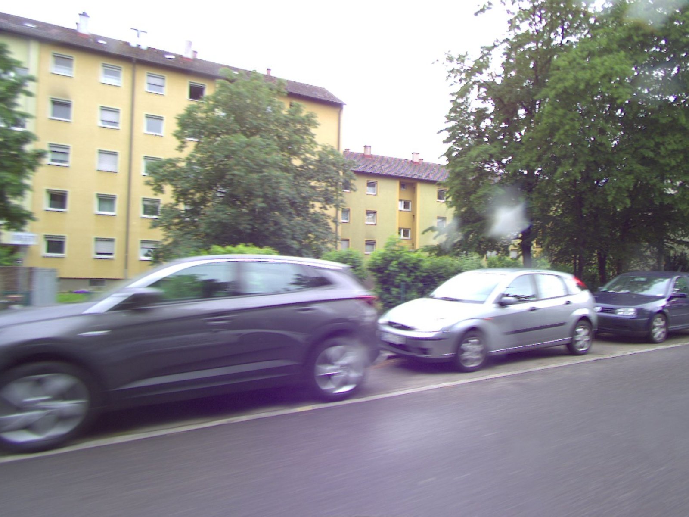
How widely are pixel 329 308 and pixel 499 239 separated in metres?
15.5

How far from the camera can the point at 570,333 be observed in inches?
281

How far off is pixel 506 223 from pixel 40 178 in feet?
89.9

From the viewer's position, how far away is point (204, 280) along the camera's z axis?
5.58 m

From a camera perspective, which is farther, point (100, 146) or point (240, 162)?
point (100, 146)

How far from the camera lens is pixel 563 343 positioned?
24.0ft

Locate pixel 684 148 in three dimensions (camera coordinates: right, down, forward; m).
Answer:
(11.59, -3.59, 13.94)

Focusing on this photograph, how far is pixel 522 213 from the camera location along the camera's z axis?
17.8 metres

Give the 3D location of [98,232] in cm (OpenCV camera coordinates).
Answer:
(-1588, -159, 2824)

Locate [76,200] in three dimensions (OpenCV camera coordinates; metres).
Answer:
(-16.94, -3.53, 27.80)

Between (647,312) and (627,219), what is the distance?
1446 centimetres

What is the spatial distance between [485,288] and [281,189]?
1055 centimetres

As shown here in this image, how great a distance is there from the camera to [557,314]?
273 inches

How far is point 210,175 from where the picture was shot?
20.0 meters

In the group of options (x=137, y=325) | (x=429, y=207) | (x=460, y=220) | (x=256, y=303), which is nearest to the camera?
(x=137, y=325)

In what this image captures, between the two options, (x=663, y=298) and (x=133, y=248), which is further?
(x=133, y=248)

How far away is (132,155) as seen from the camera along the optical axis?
29112 mm

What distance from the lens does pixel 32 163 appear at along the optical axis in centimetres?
1508

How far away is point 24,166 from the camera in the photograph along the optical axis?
15543 mm

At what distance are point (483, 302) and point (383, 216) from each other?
3501 centimetres

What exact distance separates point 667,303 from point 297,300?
8.59 meters

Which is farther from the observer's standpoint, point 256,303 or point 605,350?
point 605,350

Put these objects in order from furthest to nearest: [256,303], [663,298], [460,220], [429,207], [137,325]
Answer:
[429,207]
[460,220]
[663,298]
[256,303]
[137,325]
